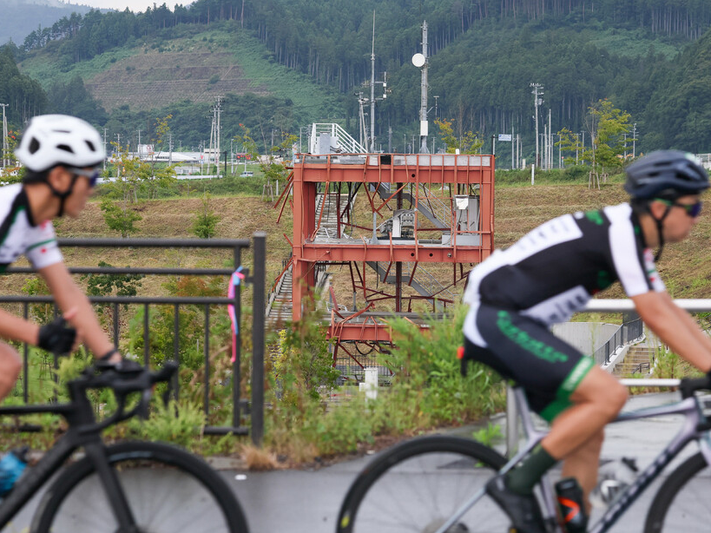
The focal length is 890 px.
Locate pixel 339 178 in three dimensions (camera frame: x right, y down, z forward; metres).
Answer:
(-0.71, -3.80, 38.28)

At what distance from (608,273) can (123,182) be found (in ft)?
244

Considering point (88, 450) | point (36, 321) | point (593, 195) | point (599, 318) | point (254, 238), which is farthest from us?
point (593, 195)

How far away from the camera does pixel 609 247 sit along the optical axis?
3.23 metres

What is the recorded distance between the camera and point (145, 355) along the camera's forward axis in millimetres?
5939

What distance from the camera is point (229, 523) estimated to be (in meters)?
3.24

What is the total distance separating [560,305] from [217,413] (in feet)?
11.5

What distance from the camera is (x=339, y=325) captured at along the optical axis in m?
34.8

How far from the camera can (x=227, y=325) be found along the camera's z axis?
660 centimetres

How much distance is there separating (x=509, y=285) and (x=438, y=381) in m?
3.58

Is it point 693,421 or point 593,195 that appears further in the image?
point 593,195

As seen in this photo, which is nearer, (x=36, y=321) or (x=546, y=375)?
(x=546, y=375)

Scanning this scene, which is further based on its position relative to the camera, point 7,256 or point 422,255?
point 422,255

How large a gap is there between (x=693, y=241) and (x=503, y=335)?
6233cm

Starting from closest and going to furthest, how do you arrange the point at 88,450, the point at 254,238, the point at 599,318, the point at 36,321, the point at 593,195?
the point at 88,450, the point at 254,238, the point at 36,321, the point at 599,318, the point at 593,195

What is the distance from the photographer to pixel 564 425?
3233 mm

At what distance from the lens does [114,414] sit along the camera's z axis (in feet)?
10.5

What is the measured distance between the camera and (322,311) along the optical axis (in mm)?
7041

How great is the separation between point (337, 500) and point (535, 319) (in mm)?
2233

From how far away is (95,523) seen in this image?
10.8 feet

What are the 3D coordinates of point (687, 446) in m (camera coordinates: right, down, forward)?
(1.26, 0.68, 3.33)

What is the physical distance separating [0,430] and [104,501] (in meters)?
2.86

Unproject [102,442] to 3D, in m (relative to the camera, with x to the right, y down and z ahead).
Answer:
(-0.91, 0.63, 3.19)
